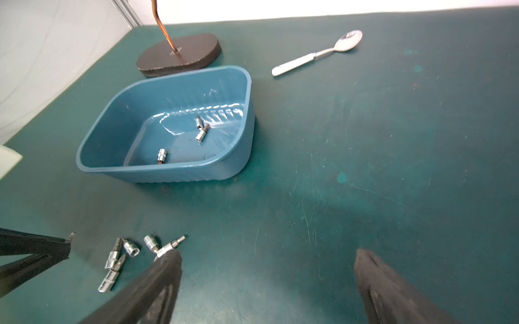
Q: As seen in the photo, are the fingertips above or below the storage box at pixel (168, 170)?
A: In the photo, the fingertips are below the storage box at pixel (168, 170).
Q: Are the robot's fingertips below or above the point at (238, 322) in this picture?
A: The robot's fingertips appear above the point at (238, 322) in the picture.
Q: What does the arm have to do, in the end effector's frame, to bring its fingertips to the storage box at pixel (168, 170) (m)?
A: The TCP reaches the storage box at pixel (168, 170) after a tool-frame translation of 0.12 m left, 0.02 m down and 0.13 m forward.
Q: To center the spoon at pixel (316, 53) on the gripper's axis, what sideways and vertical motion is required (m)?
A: 0.10 m right and 0.10 m up to line up with the spoon at pixel (316, 53).
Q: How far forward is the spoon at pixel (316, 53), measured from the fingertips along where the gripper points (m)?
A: 0.35 m or so.
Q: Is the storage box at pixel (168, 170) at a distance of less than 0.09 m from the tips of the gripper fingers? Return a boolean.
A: False
